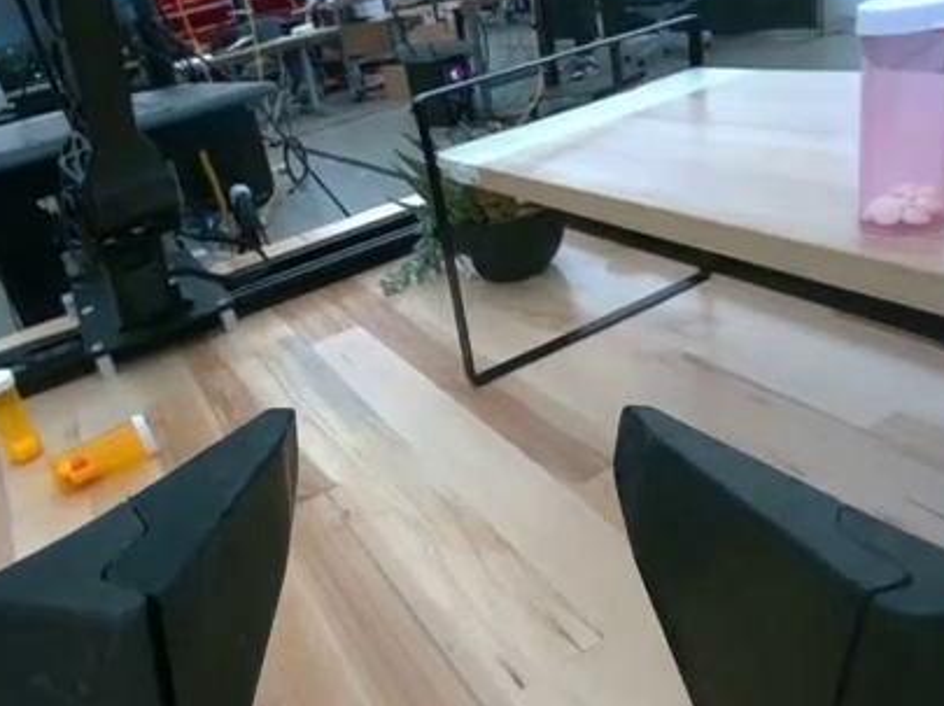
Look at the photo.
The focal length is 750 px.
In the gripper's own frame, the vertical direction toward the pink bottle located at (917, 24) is up.
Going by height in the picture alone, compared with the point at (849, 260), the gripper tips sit lower.
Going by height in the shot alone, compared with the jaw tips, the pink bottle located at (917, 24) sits higher.
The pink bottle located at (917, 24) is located 173 millimetres from the end effector's fingertips.
